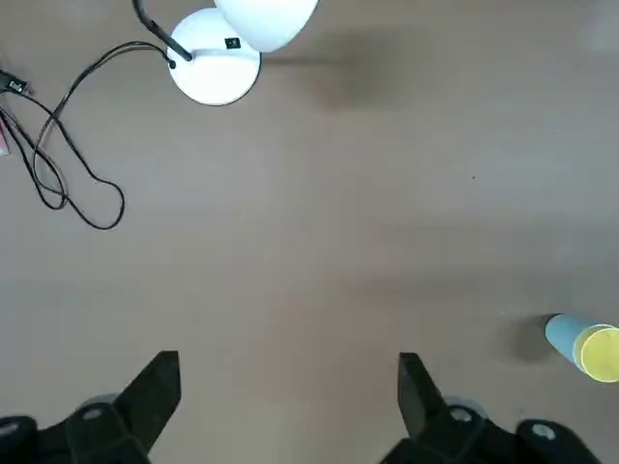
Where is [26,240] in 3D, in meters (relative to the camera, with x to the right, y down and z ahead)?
(-0.465, 0.005, 0.607)

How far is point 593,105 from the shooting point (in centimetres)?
57.0

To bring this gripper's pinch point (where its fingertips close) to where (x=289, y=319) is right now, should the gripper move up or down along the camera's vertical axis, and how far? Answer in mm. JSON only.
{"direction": "down", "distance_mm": 83}

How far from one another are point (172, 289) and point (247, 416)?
0.247m

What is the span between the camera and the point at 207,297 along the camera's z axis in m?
0.611

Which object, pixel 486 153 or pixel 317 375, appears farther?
pixel 317 375

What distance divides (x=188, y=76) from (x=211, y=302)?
35.2 centimetres

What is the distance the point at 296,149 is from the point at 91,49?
35.3 cm

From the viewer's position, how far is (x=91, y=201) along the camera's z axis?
599 millimetres

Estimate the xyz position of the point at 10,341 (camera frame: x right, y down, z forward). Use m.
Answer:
(-0.505, 0.175, 0.624)

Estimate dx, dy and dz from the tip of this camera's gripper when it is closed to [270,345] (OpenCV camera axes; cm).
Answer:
(-5.9, 12.7, 46.0)

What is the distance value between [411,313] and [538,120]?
359 mm

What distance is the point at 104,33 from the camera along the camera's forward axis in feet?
1.881

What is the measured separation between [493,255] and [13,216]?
0.778 m

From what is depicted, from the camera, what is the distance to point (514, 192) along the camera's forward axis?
585 mm

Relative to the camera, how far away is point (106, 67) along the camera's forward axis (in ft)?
1.897

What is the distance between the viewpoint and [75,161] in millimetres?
593

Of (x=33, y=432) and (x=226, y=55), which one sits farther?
(x=226, y=55)

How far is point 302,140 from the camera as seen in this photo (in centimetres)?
58.4

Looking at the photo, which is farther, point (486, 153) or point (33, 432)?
point (486, 153)

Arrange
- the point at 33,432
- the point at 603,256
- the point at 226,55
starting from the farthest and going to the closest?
1. the point at 603,256
2. the point at 226,55
3. the point at 33,432

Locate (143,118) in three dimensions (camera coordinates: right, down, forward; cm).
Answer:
(-26.3, -18.7, 58.5)

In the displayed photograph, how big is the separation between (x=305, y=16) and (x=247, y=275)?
40.2 centimetres

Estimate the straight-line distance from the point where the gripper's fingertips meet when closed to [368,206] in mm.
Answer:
458

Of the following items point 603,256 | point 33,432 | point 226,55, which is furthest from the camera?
point 603,256

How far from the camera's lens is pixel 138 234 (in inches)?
23.73

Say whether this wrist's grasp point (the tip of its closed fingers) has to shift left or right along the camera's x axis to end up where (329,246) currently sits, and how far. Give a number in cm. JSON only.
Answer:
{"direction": "right", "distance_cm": 3.7}
